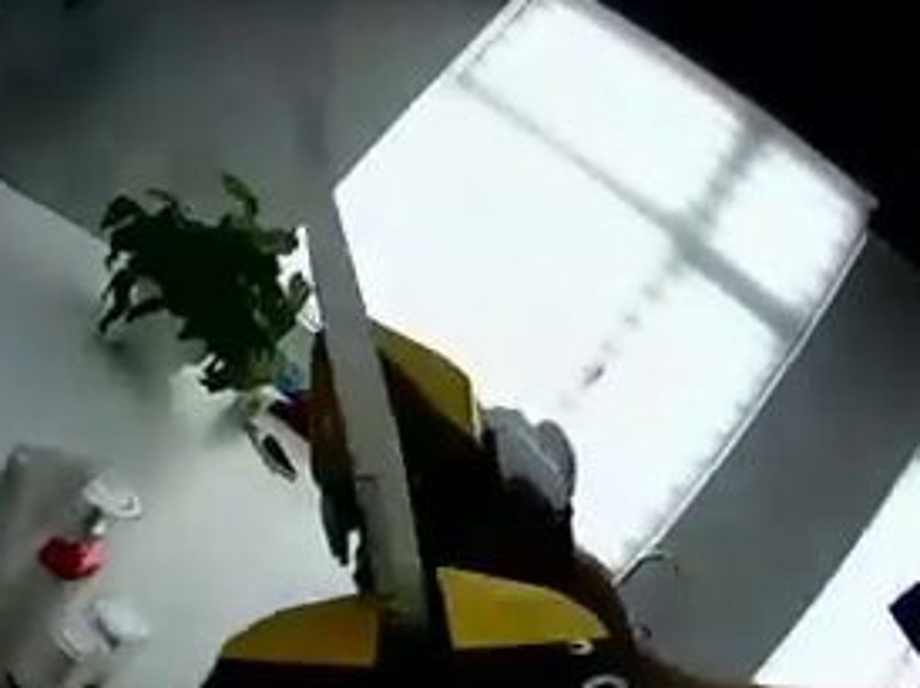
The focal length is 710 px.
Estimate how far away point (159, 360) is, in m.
1.09
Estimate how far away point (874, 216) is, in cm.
235.1
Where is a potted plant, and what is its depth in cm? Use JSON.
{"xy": [186, 270], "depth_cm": 104.8}
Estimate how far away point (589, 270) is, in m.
2.58
